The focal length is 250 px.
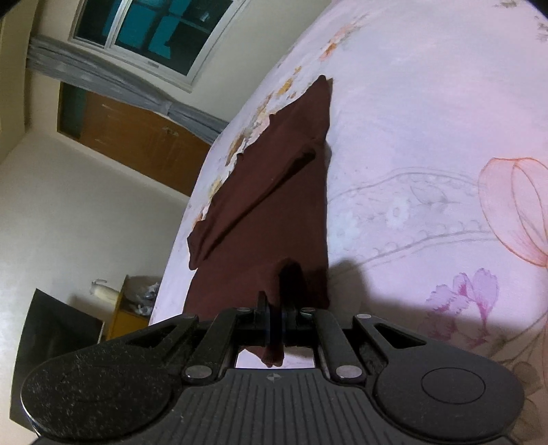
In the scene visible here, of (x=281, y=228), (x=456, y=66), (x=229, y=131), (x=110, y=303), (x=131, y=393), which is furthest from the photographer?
(x=110, y=303)

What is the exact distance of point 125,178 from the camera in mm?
2535

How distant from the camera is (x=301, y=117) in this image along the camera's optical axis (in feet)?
1.135

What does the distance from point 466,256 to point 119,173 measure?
3130 millimetres

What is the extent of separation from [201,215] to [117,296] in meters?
1.558

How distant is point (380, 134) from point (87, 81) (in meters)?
2.492

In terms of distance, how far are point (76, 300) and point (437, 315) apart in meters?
2.519

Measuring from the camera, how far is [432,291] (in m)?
0.112

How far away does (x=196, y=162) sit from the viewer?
2427 millimetres

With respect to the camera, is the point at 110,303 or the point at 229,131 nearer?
the point at 229,131

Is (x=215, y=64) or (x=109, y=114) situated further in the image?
(x=109, y=114)

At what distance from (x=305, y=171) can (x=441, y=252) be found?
19.2cm

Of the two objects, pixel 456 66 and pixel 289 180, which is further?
pixel 289 180

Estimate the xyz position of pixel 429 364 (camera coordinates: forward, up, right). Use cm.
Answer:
(5.4, -3.5, 4.3)

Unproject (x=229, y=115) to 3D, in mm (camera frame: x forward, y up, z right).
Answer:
(2001, 1038, -365)

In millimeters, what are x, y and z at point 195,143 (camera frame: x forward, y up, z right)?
(2241, 880, -732)

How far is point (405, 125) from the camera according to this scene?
0.558 feet

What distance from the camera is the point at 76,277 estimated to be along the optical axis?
5.974 ft

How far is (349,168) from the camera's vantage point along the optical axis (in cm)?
21.5

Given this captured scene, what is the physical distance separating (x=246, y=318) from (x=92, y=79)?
2.491 m

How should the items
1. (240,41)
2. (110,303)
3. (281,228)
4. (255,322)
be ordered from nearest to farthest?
1. (255,322)
2. (281,228)
3. (240,41)
4. (110,303)

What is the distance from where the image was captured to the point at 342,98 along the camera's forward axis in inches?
11.01

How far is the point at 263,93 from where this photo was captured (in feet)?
2.701
